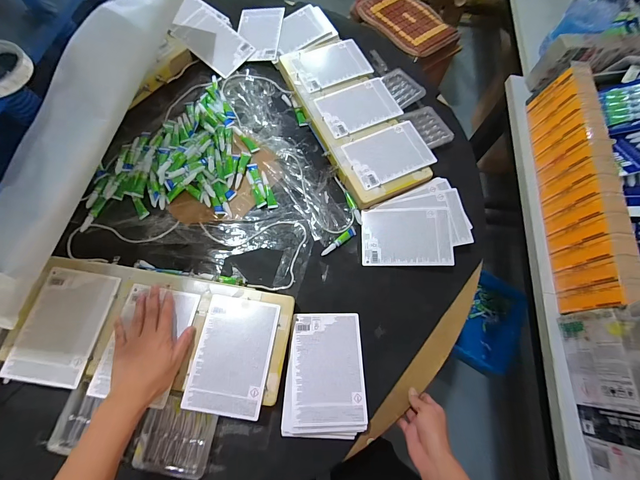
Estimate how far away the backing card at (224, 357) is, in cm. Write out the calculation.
Endpoints: (242, 298), (219, 415)
Actual span: about 18.7 cm
Span in pixels = sqrt((242 - 219)^2 + (415 - 298)^2) = 119 px
Focal length: about 300 px
Depth = focal length * actual span / span in pixels = 300 * 18.7 / 119 = 47.1 cm
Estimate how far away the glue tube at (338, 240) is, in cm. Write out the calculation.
Endpoints: (320, 255), (355, 229)
Actual span: about 8.5 cm
Span in pixels = sqrt((355 - 320)^2 + (255 - 229)^2) = 44 px
Depth = focal length * actual span / span in pixels = 300 * 8.5 / 44 = 58.0 cm
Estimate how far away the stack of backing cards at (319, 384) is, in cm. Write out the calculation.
Endpoints: (324, 313), (324, 438)
Actual span: about 20.5 cm
Span in pixels = 438 - 313 = 125 px
Depth = focal length * actual span / span in pixels = 300 * 20.5 / 125 = 49.2 cm
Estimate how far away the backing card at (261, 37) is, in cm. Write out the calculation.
Endpoints: (260, 8), (260, 61)
Actual span: about 13.3 cm
Span in pixels = 61 - 8 = 53 px
Depth = focal length * actual span / span in pixels = 300 * 13.3 / 53 = 75.3 cm
